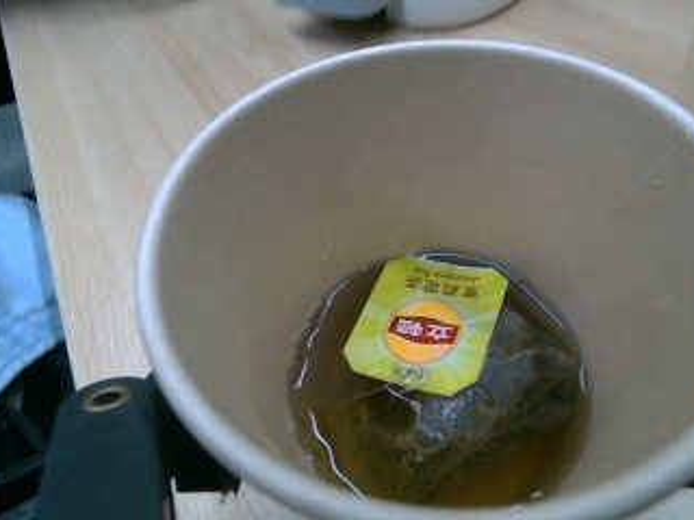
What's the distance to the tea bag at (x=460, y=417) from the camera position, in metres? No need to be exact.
Depth: 0.07 m.
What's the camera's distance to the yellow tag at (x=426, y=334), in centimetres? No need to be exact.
Looks like 8 cm.
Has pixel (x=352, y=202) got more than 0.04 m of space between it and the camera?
Yes
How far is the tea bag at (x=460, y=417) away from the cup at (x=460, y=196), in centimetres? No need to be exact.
That's roughly 4 cm.
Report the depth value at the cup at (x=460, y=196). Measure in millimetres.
80 mm or so.
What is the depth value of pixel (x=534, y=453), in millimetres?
Approximately 69 mm.
